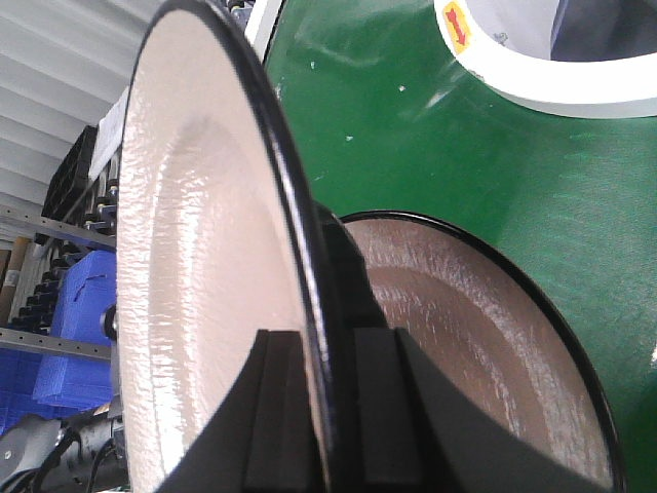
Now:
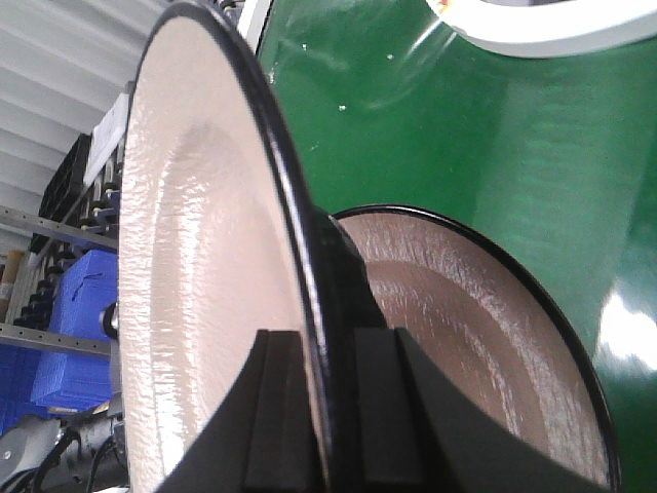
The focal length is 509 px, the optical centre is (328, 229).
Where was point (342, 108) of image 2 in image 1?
[350, 136]
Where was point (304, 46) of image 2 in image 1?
[312, 64]
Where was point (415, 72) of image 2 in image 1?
[428, 109]
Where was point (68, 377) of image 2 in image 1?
[68, 380]
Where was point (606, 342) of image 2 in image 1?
hidden
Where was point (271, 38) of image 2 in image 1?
[279, 49]
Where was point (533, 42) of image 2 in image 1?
[558, 104]
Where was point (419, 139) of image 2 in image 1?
[430, 183]
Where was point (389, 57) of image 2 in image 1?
[401, 88]
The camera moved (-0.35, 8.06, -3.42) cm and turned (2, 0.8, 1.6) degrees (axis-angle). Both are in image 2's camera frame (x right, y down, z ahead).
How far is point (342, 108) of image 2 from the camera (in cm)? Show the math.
In image 1: (350, 136)
Lens distortion: small
Corrected for the turn = (350, 136) rotated by (-2, -0.8, -1.6) degrees = (340, 154)
Disparity in y = 154 - 108 = 46 px
Pixels from centre = 154 - 229 = -75 px
Depth = (focal length · move down - pixels from centre · move ahead) / disparity = (509 · 8.06 - (-75) · (-3.42)) / 46 = (4102.54 - 256.5) / 46 = 3846.04 / 46 = 83.6 cm
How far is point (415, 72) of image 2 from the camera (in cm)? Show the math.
In image 1: (428, 109)
Lens distortion: small
Corrected for the turn = (428, 109) rotated by (-2, -0.8, -1.6) degrees = (417, 125)
Disparity in y = 125 - 72 = 53 px
Pixels from centre = 125 - 229 = -104 px
Depth = (focal length · move down - pixels from centre · move ahead) / disparity = (509 · 8.06 - (-104) · (-3.42)) / 53 = (4102.54 - 355.68) / 53 = 3746.86 / 53 = 70.7 cm
